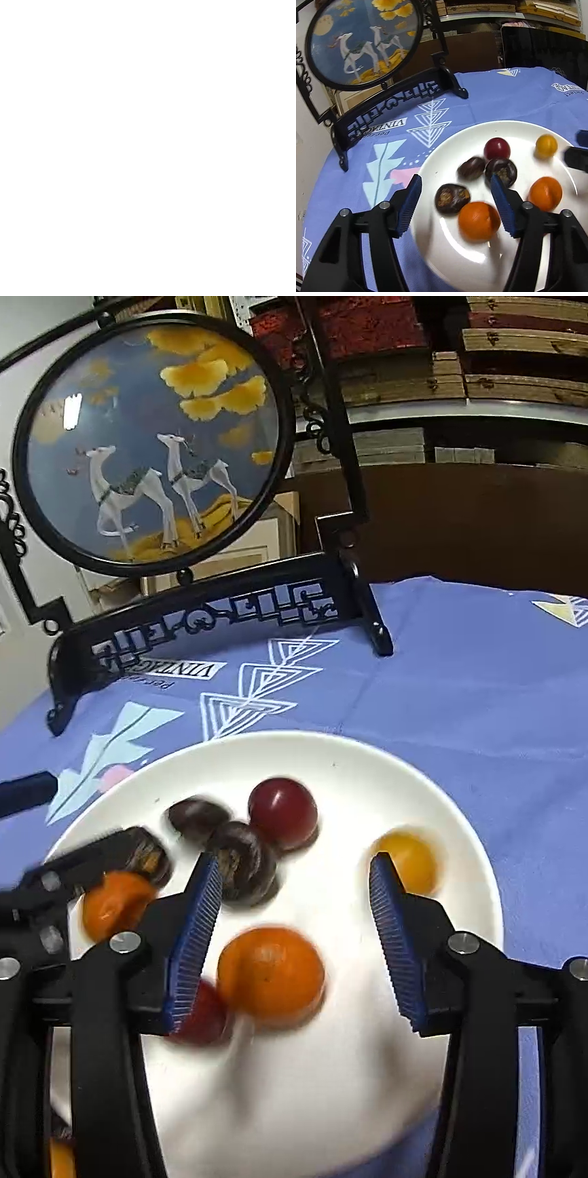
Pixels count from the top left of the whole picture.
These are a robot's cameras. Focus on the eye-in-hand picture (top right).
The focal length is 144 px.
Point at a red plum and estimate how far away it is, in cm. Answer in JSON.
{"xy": [497, 148], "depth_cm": 19.2}
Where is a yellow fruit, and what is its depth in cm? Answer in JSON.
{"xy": [546, 145], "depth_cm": 18.0}
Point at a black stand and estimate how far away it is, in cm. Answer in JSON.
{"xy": [364, 34], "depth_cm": 21.0}
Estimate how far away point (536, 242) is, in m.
0.046
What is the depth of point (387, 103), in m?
0.343
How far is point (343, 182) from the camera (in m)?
0.242
